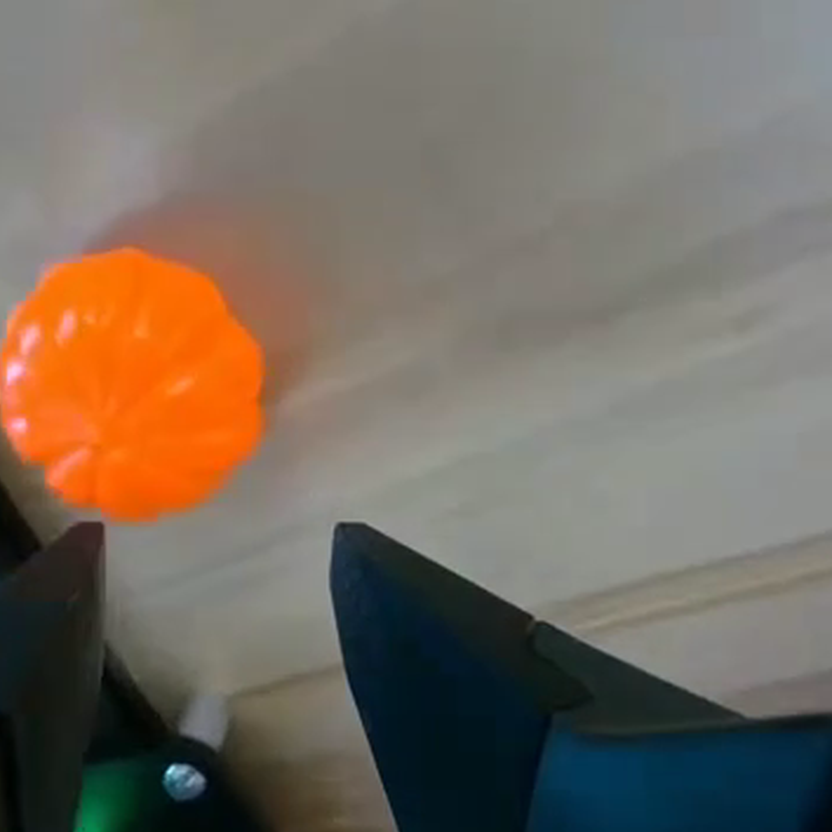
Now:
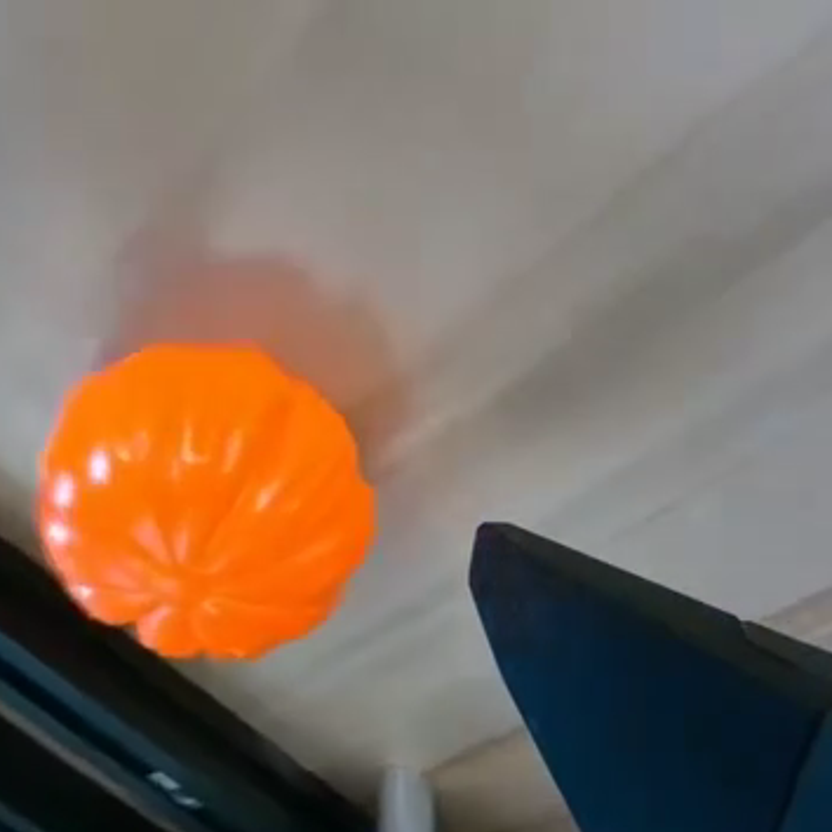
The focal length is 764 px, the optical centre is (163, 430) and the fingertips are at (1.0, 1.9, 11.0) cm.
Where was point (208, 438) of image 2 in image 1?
[156, 326]
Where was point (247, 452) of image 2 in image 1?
[182, 347]
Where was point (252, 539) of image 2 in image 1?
[166, 412]
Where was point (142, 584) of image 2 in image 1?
[71, 426]
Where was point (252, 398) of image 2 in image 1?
[197, 308]
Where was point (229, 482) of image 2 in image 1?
[163, 364]
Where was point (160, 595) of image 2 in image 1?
[82, 439]
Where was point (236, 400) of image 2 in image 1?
[184, 306]
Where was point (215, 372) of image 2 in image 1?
[175, 282]
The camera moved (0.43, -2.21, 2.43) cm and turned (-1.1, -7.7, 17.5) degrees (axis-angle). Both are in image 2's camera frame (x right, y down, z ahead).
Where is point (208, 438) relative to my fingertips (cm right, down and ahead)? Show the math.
Match in image 1: (156, 326)
Lens distortion: small
Without the rotation = (156, 326) rotated by (1.1, 7.7, -17.5) degrees = (224, 302)
Shift in y = 302 - 438 = -136 px
Pixels from centre = 302 - 430 = -128 px
Depth = (focal length · move down - pixels from centre · move ahead) / shift = (764 · (-2.21) - (-128) · 2.43) / (-136) = (-1688.44 - (-311.04)) / (-136) = -1377.4 / (-136) = 10.1 cm
Right of the camera = (x - centre x) · depth / focal length = (208 - 163) · 10.1 / 764 = 0.6 cm
Down from the camera = (y - centre y) · depth / focal length = (438 - 430) · 10.1 / 764 = 0.1 cm
Offset = (right, down, depth) - fingertips = (0.6, 0.1, 10.1) - (1.0, 1.9, 11.0) = (-0.4, -1.8, -0.9) cm
Is that point where the fingertips would close? no
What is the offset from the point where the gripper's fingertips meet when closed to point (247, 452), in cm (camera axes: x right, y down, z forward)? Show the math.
Match in image 1: (182, 347)
Lens distortion: small
Without the rotation = (182, 347) rotated by (1.1, 7.7, -17.5) degrees = (256, 314)
Shift in y = 314 - 452 = -138 px
Pixels from centre = 314 - 430 = -116 px
Depth = (focal length · move down - pixels from centre · move ahead) / shift = (764 · (-2.21) - (-116) · 2.43) / (-138) = (-1688.44 - (-281.88)) / (-138) = -1406.56 / (-138) = 10.2 cm
Right of the camera = (x - centre x) · depth / focal length = (247 - 163) · 10.2 / 764 = 1.1 cm
Down from the camera = (y - centre y) · depth / focal length = (452 - 430) · 10.2 / 764 = 0.3 cm
Offset = (right, down, depth) - fingertips = (1.1, 0.3, 10.2) - (1.0, 1.9, 11.0) = (0.1, -1.6, -0.8) cm
Is that point where the fingertips would close? maybe
